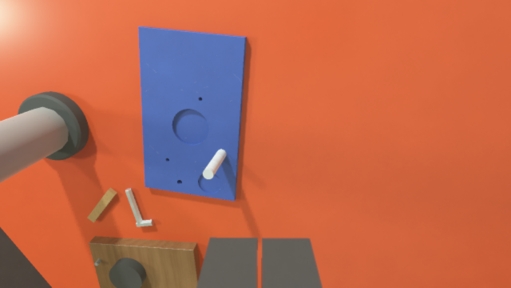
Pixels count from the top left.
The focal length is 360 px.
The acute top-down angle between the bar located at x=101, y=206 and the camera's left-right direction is 50°.
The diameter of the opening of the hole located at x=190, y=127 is 4.7 cm.
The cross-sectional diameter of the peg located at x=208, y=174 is 1.2 cm.
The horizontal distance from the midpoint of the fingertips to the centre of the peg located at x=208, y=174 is 14.4 cm.
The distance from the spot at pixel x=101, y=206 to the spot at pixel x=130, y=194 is 5.2 cm.
